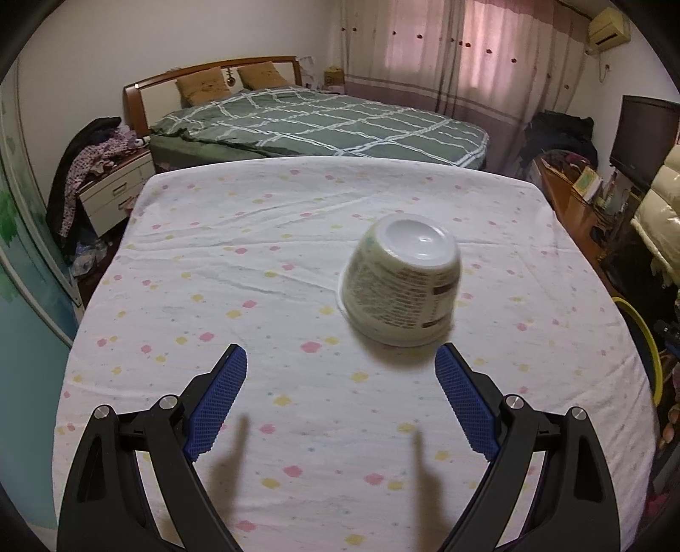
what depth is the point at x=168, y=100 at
approximately 135.8cm
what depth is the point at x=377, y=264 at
approximately 14.8cm
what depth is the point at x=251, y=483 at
approximately 9.8cm
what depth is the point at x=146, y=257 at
approximately 20.3cm
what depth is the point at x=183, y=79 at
approximately 132.1cm
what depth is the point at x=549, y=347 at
approximately 16.0cm
